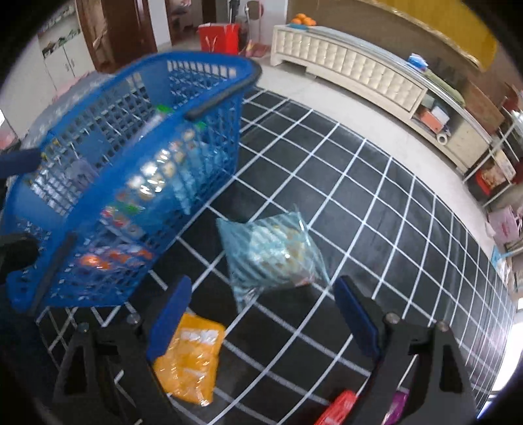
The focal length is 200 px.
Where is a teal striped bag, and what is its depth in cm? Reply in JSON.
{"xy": [271, 252], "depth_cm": 15.6}
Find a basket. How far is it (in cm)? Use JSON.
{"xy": [203, 57], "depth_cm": 13.9}
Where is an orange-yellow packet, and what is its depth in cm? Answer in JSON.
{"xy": [190, 356], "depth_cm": 14.1}
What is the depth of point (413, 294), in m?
0.173
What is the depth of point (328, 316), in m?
0.167
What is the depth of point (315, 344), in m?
0.155
